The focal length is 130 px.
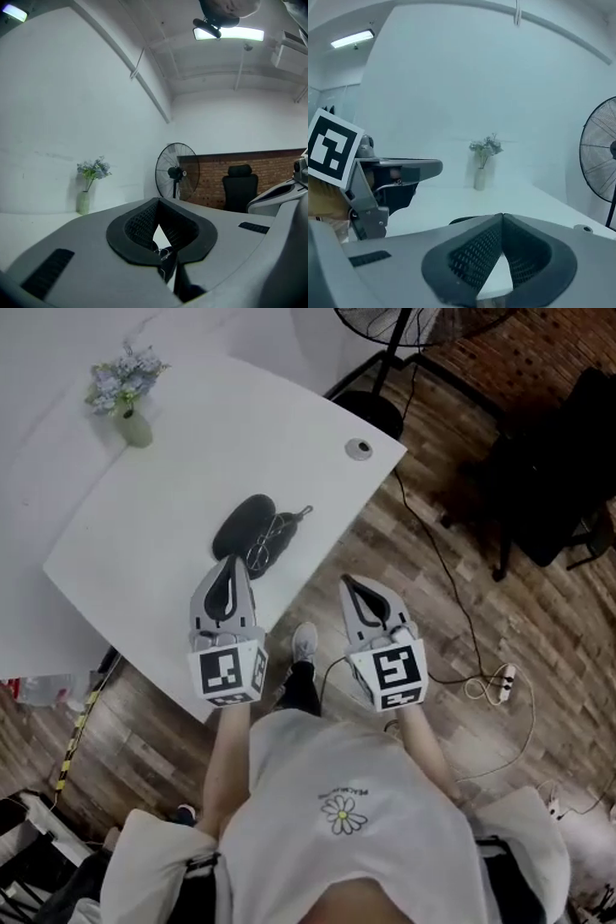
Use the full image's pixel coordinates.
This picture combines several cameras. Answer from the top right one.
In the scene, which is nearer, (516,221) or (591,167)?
(516,221)

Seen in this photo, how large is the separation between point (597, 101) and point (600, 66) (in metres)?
0.488

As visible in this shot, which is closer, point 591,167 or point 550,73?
point 591,167

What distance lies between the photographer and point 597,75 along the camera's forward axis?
64.8 centimetres

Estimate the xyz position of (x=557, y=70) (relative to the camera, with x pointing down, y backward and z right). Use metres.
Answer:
(-0.660, -0.685, 0.675)

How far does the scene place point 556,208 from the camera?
411 mm

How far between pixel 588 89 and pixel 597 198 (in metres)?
1.051

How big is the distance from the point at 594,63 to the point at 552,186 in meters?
1.324

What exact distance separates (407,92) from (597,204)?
1791mm

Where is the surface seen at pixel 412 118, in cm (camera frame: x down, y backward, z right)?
(-19.8, -75.4, -29.2)

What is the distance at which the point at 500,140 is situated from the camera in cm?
73.8

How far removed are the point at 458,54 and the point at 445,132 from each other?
0.508m

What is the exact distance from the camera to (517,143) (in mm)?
734

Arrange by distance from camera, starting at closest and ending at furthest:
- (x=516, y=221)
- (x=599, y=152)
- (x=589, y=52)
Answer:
(x=516, y=221)
(x=599, y=152)
(x=589, y=52)

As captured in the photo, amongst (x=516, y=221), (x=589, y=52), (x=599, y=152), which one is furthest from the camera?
(x=589, y=52)

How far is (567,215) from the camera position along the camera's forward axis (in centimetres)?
34.7

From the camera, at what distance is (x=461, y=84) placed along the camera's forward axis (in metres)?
0.730

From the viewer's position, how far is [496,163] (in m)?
0.747

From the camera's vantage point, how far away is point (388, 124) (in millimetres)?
762

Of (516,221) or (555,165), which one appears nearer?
(516,221)

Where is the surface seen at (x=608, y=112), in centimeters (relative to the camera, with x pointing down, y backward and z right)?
(-28.5, -44.7, 90.2)

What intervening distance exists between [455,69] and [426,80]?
0.189 meters

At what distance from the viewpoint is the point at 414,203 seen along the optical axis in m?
0.557
